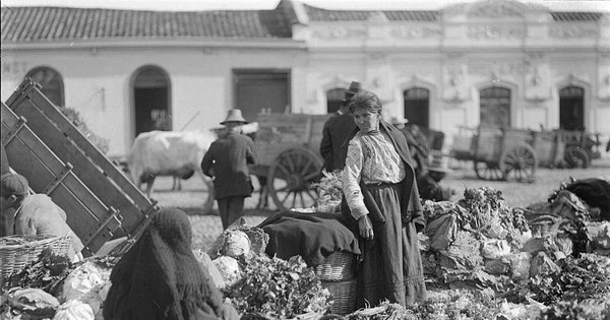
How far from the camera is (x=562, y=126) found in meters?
25.4

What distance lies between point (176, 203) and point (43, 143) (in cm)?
757

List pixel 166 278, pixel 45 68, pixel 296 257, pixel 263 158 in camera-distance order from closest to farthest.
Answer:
pixel 166 278 < pixel 296 257 < pixel 263 158 < pixel 45 68

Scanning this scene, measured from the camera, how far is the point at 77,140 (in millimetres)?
7797

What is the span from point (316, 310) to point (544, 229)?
269 cm

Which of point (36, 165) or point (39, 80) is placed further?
point (39, 80)

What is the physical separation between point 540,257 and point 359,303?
152 centimetres

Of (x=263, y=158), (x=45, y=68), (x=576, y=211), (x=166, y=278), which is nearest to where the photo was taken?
(x=166, y=278)

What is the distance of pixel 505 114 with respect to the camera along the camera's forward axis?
81.9 ft

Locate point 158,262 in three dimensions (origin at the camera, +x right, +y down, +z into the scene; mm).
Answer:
(-666, 466, 3684)

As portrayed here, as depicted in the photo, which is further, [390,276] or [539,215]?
[539,215]

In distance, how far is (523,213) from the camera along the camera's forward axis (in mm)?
7000

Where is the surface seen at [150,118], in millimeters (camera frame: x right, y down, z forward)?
(-4729, -1280, 24938)

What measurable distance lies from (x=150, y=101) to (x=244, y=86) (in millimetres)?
2967

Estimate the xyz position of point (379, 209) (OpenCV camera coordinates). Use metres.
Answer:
(0.49, 0.32, 5.28)

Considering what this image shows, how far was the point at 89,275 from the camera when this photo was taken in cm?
493

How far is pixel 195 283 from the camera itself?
3748 mm

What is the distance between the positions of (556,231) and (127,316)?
13.2 feet

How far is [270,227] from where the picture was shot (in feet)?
17.3

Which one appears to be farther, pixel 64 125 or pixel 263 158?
pixel 263 158

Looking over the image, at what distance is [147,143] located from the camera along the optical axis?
13.6 metres

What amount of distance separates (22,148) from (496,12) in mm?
19054

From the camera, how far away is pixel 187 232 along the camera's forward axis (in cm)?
379
